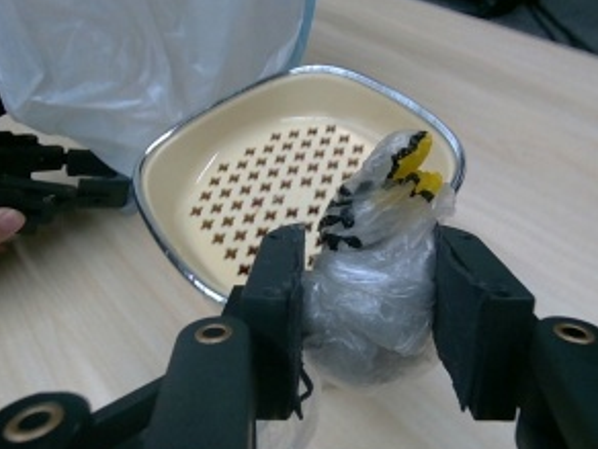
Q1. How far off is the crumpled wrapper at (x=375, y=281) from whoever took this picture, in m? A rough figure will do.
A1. 0.09 m

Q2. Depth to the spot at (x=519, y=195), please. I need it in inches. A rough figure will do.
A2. 14 in

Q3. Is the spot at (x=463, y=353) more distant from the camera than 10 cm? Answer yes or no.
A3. No

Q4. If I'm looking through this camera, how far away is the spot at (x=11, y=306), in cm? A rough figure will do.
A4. 35 cm

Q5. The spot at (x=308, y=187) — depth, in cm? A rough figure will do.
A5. 24 cm

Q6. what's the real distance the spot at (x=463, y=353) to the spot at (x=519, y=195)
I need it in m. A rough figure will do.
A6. 0.31 m

